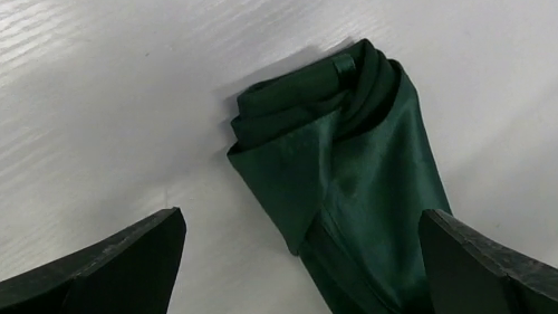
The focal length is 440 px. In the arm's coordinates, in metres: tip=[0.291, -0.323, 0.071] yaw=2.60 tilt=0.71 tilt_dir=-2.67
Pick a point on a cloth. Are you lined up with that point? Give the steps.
Cloth: at (333, 155)
Where the gripper would land, going straight down: (264, 183)
Gap right in the image ~ 0.031 m
Gap up in the image ~ 0.008 m
Image right, in the arm's axes = (cos(yaw), sin(yaw)) = (cos(2.60), sin(2.60)) = (-0.857, 0.516)
Image up, in the arm's axes = (-sin(yaw), cos(yaw)) = (-0.516, -0.857)
Move = gap right * image right + gap up * image up = 0.031 * (-0.857, 0.516) + 0.008 * (-0.516, -0.857) = (-0.031, 0.009) m
Target = tip + move = (0.291, -0.323) + (-0.031, 0.009) = (0.260, -0.314) m
Distance to move = sqrt((-0.031)**2 + 0.009**2) = 0.032 m
Lined up (within 0.02 m)? 0.032 >= 0.02, so no
